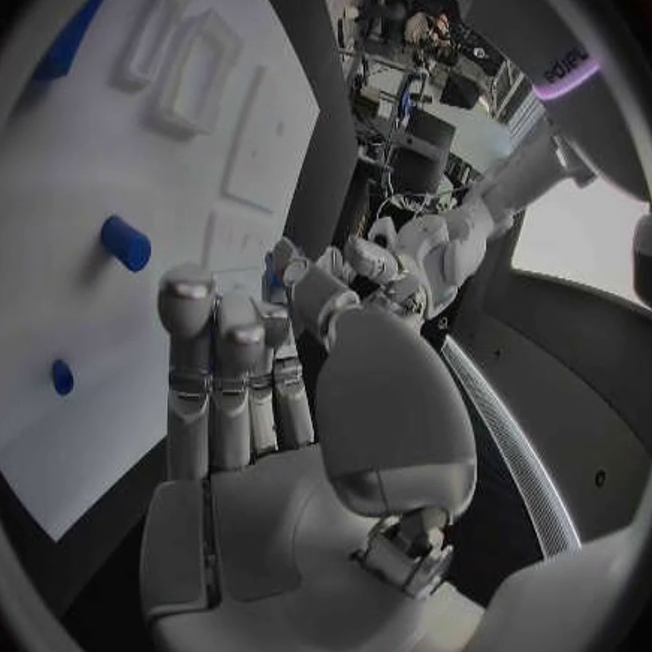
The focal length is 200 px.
Need to know if the point at (225, 126) is further from the camera than the point at (256, 257).
No.
Tell which is farther away: the point at (335, 105) or the point at (237, 129).
point at (335, 105)
